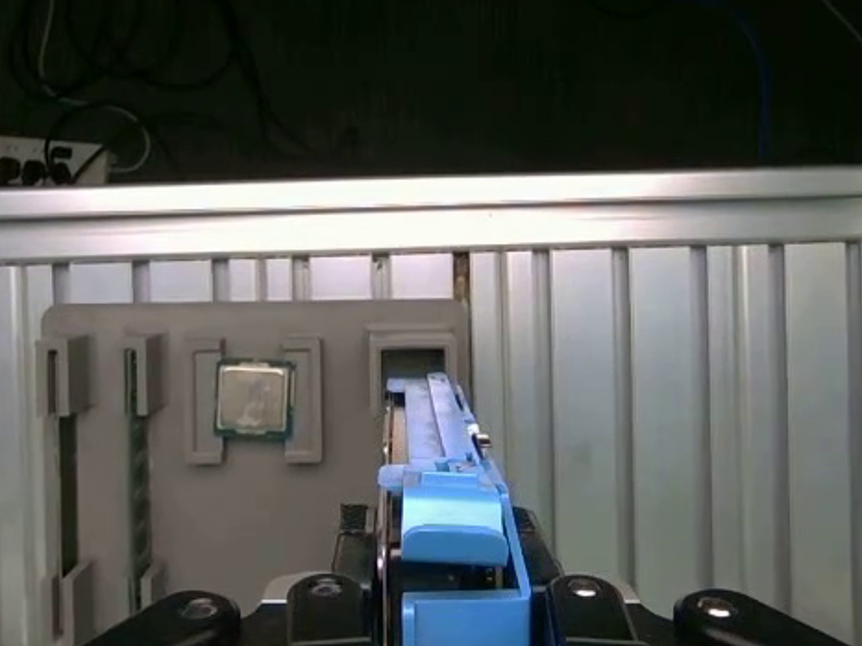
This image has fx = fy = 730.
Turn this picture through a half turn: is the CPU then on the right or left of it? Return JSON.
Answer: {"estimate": "right"}
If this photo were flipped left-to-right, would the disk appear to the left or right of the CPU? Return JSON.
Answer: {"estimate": "left"}
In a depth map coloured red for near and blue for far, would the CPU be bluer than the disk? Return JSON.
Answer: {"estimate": "yes"}
